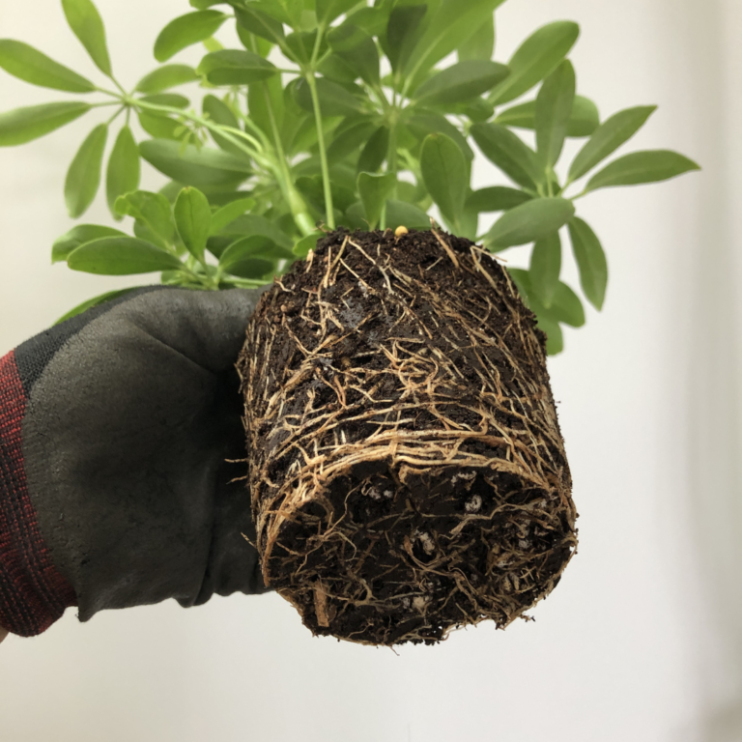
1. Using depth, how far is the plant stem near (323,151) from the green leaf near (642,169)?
121 mm
